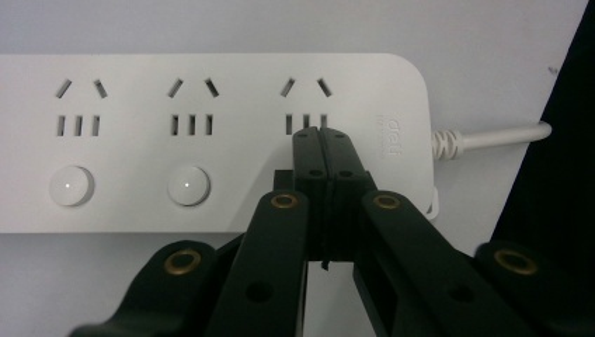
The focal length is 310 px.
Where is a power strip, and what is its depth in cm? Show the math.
Position in the image: (145, 136)
Endpoints: (218, 55), (218, 230)
Apparent span = 230 - 55 = 175 px
Physical span ≈ 6.6 cm
Depth = focal length * physical span / apparent span = 310 * 6.6 / 175 = 11.7 cm
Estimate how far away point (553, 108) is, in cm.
14.9
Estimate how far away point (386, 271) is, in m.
0.064
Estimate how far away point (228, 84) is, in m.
0.115
